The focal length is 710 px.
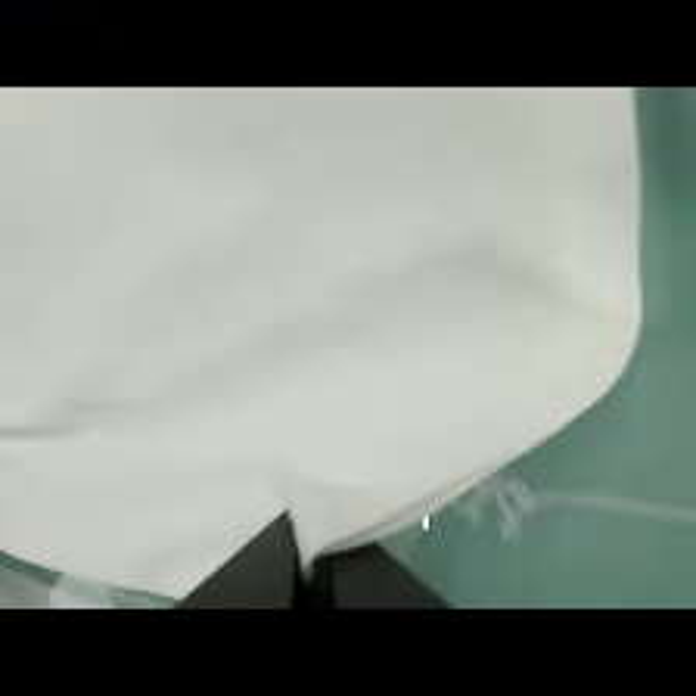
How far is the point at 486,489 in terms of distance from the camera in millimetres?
258

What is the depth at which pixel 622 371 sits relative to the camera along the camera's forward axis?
8.32 inches

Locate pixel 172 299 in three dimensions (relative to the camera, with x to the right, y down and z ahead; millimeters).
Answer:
(-45, -30, 248)

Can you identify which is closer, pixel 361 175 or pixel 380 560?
pixel 380 560

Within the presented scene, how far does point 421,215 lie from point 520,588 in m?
0.144

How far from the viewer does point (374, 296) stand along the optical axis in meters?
0.228

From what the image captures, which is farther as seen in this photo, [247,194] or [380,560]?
[247,194]

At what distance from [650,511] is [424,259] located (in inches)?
4.19

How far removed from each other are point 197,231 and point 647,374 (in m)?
0.147

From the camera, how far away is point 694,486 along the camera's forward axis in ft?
0.698

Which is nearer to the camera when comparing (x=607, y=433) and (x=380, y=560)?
(x=380, y=560)

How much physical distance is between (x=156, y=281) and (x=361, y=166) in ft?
0.267

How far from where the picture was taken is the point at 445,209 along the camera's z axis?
0.699ft

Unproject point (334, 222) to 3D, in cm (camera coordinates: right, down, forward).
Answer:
(1.0, -5.2, 22.5)

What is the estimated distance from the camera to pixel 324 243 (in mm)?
228

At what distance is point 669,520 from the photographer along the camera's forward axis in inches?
8.73

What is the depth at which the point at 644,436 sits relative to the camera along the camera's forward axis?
215 millimetres

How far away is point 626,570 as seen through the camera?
23.8 centimetres

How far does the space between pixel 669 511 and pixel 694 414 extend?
0.035 metres

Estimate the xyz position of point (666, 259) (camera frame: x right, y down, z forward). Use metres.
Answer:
(0.098, -0.034, 0.192)

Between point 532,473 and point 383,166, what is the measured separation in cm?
11.4
